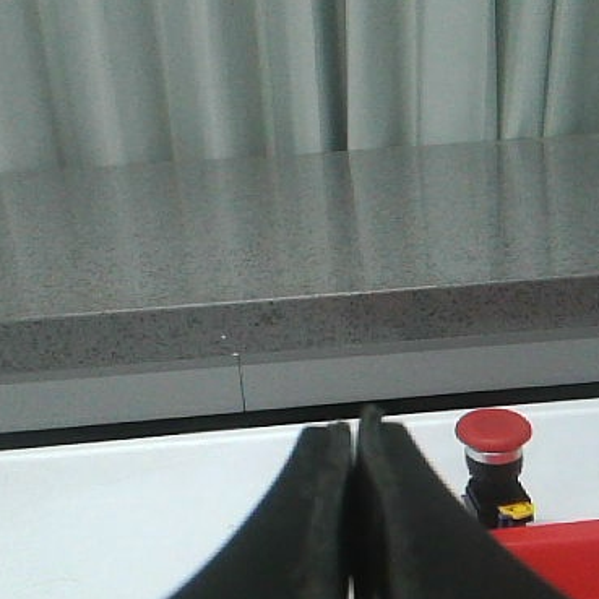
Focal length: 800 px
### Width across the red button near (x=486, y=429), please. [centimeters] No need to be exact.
4

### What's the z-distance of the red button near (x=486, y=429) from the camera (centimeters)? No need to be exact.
41

